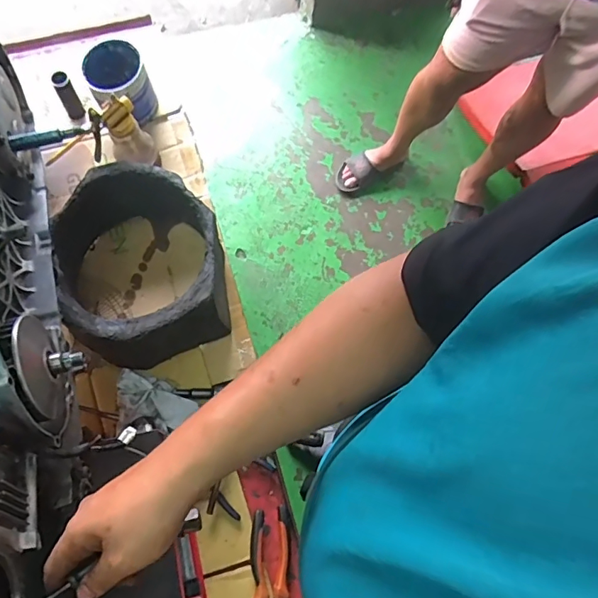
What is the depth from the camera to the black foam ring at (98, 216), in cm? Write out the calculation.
Edges: (142, 165), (142, 370)
Real size across the view ≈ 30.3 cm
Apparent size = 370 − 165 = 205 px
Focal length ≈ 490 px
Depth = focal length × real size / apparent size = 490 × 30.3 / 205 = 72.4 cm
